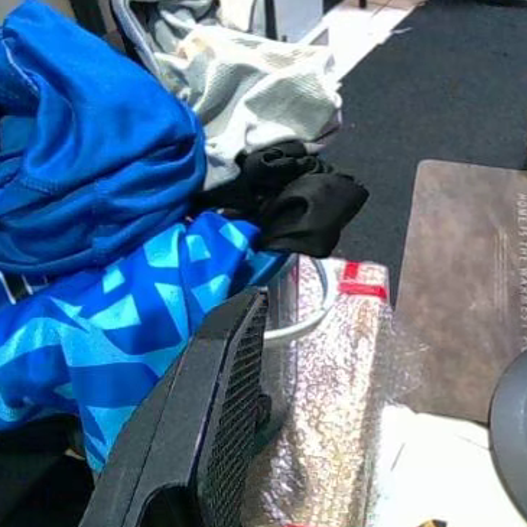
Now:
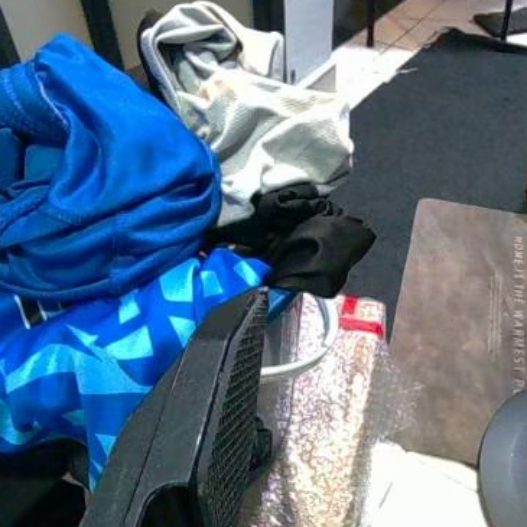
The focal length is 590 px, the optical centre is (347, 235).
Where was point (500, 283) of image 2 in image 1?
[504, 242]
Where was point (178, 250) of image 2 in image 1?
[162, 216]
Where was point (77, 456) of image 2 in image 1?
[75, 431]
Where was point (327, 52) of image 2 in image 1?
[318, 15]
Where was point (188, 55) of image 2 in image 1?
[163, 14]
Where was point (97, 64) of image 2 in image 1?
[67, 27]
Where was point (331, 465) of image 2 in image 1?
[339, 429]
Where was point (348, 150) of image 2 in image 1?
[336, 105]
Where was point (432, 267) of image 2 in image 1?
[435, 229]
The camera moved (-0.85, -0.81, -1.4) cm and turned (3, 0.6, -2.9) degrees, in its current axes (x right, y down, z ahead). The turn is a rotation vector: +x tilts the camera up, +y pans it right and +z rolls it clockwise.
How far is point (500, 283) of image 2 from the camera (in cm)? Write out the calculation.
In image 1: (504, 242)
Lens distortion: small
Without the rotation = (504, 242) rotated by (-3, -0.6, 2.9) degrees = (496, 281)
Parallax in x = 496 - 500 = -4 px, too small to triangulate
Depth by eye ≈ 112.2 cm
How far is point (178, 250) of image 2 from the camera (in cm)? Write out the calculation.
In image 1: (162, 216)
Lens distortion: small
Without the rotation = (162, 216) rotated by (-3, -0.6, 2.9) degrees = (156, 237)
Parallax in x = 156 - 178 = -22 px
Pixels from centre = 156 - 347 = -191 px
Depth = (focal length × move right - pixels from centre × move ahead) / parallax = (590 × (-0.85) - (-191) × (-1.4)) / (-22) = (-501.5 - 267.4) / (-22) = -768.9 / (-22) = 34.9 cm
